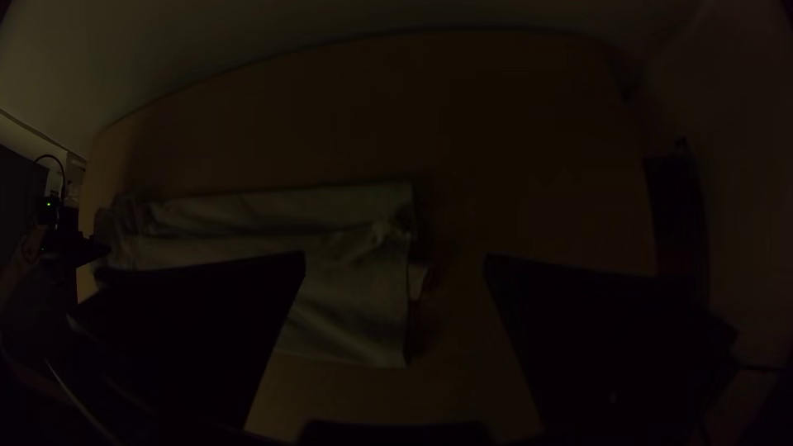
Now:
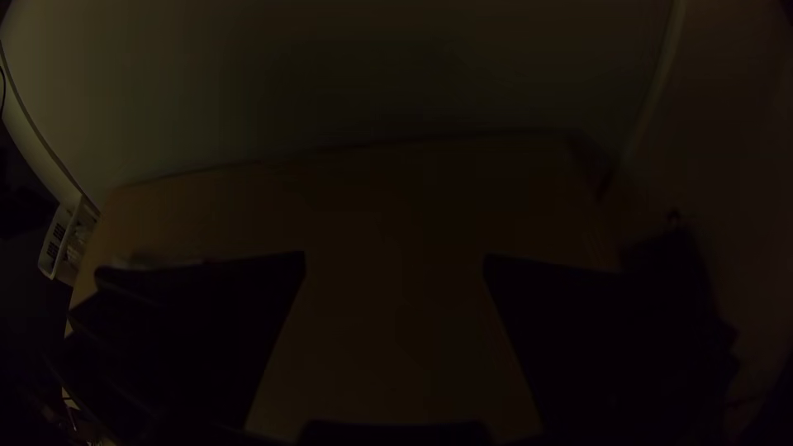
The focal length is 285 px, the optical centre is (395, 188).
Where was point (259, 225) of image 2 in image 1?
[252, 141]
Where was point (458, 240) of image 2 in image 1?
[489, 152]
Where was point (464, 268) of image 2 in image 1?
[496, 186]
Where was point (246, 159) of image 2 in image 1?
[229, 66]
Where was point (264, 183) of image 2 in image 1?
[253, 91]
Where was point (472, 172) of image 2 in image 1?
[501, 70]
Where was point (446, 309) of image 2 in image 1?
[477, 234]
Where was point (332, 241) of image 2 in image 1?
[340, 154]
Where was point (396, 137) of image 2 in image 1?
[406, 25]
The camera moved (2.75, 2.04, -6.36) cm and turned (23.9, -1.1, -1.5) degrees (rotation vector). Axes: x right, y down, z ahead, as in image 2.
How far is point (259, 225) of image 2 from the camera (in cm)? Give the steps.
Match in image 1: (252, 141)
Lens distortion: too large to triangulate
Depth ~ 40.3 cm
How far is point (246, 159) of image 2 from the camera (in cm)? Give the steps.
Match in image 1: (229, 66)
Lens distortion: too large to triangulate
Depth ~ 53.7 cm
